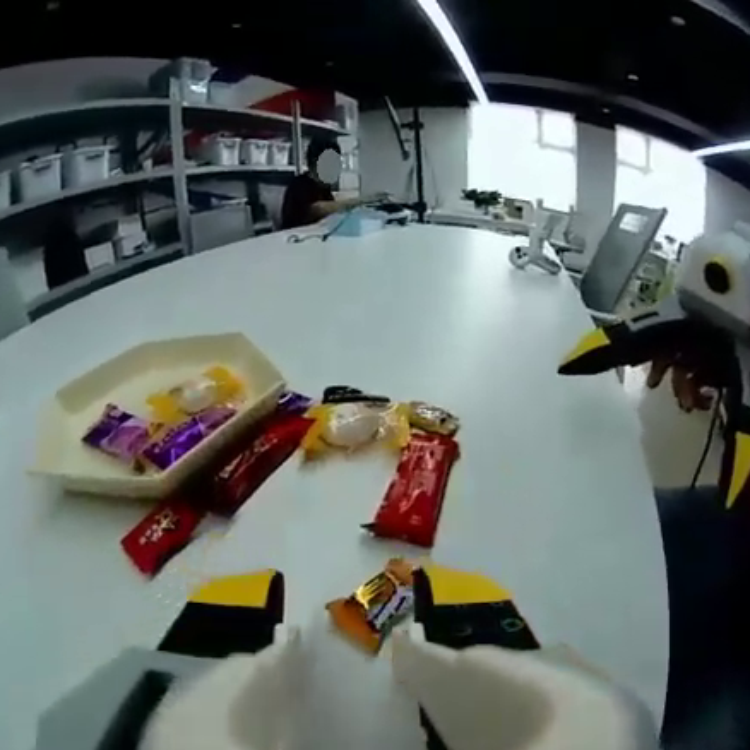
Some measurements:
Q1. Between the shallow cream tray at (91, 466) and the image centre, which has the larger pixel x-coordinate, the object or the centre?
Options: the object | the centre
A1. the centre

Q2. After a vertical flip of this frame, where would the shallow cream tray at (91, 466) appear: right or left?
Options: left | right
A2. left

